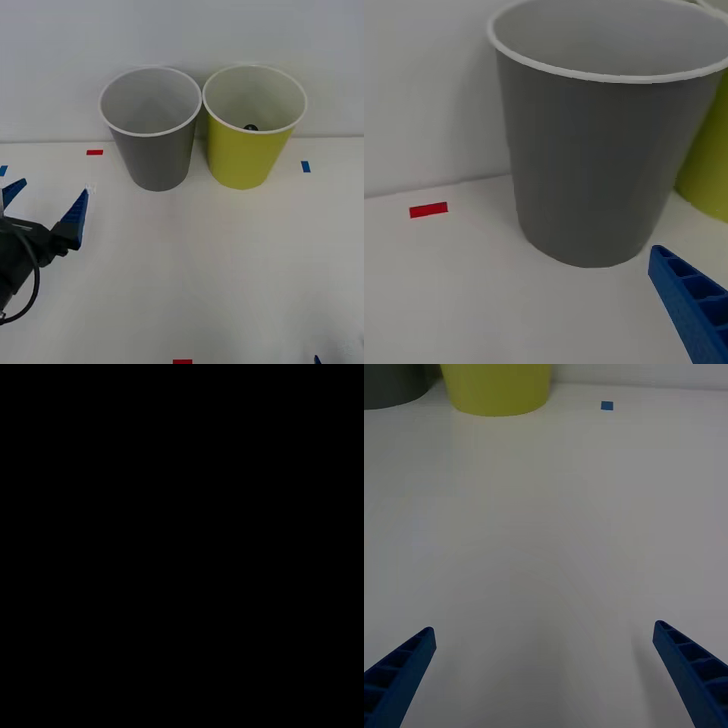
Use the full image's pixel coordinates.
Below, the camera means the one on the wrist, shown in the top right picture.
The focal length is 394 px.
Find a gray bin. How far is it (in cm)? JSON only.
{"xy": [603, 147], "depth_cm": 30.0}
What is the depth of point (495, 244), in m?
0.44
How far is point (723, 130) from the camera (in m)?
0.40
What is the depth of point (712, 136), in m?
0.41
